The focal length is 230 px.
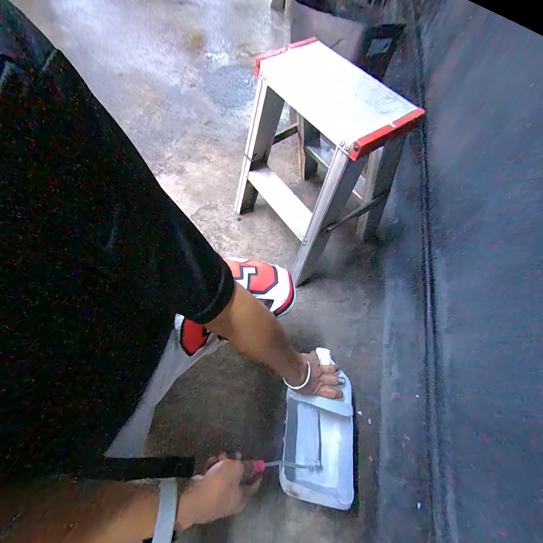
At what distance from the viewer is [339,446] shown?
0.55m

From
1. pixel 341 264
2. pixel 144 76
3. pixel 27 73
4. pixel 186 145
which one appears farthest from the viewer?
pixel 144 76

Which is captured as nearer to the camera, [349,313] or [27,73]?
[27,73]

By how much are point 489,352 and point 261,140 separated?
80.2 cm

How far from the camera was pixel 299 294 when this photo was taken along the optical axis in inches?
28.82

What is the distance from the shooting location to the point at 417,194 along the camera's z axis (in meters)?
0.61

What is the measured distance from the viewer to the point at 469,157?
51.5cm

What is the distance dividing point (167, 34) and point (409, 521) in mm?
2142

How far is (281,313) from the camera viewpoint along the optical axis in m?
0.41

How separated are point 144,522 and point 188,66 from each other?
1.69m

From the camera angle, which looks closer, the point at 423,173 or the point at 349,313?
the point at 423,173

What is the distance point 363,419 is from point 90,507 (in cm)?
56.0

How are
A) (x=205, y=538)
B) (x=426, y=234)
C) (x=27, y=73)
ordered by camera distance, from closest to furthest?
(x=27, y=73) < (x=205, y=538) < (x=426, y=234)

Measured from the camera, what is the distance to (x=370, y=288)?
72.6cm

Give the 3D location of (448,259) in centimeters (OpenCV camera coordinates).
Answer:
(47.5, -3.2, 63.0)

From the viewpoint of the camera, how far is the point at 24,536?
0.23 metres

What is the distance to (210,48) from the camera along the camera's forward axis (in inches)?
55.09

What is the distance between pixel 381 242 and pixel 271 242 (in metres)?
0.35

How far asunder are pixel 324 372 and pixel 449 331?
346mm

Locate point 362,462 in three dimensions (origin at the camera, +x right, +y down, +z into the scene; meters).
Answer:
(0.217, 0.457, 0.560)

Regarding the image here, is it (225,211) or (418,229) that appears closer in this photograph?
(418,229)

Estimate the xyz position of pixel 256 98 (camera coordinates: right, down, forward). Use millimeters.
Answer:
(-35, -405, 549)

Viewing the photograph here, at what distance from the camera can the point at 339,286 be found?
2.488 feet
